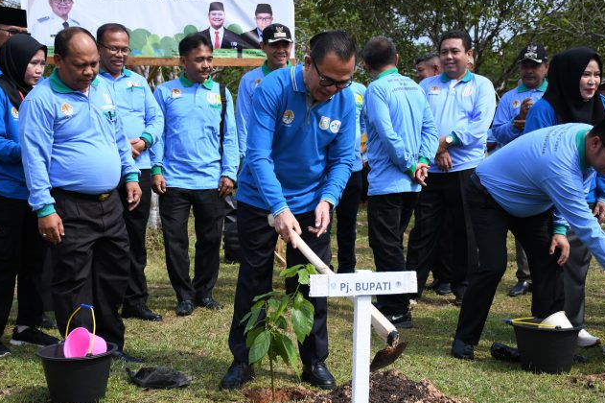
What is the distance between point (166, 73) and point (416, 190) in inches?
310

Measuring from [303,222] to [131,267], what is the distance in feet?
8.42

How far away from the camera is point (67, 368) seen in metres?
4.13

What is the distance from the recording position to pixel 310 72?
170 inches

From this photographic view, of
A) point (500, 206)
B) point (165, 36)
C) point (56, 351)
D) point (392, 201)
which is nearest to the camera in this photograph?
point (56, 351)

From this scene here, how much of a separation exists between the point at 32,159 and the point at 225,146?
284 centimetres

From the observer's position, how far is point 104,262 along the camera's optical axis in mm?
5032

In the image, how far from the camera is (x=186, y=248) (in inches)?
276

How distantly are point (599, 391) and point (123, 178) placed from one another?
3491 mm

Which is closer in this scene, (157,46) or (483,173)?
(483,173)

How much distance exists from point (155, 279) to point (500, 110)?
4.18m

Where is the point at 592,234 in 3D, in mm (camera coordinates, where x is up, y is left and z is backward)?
(-202, -1762, -4804)

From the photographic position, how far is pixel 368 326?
10.1ft

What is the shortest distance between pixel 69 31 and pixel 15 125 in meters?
1.02

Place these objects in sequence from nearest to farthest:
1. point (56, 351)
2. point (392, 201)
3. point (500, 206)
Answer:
point (56, 351), point (500, 206), point (392, 201)

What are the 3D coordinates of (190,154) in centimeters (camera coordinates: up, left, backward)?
(42, 100, -696)

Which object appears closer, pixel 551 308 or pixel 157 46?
pixel 551 308

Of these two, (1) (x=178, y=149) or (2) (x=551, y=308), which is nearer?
(2) (x=551, y=308)

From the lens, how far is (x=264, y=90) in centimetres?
445

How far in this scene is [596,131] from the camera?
4.75 metres

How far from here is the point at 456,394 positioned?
4.66 m

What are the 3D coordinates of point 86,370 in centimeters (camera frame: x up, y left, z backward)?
(-92, 117, -418)

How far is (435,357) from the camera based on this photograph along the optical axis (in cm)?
558
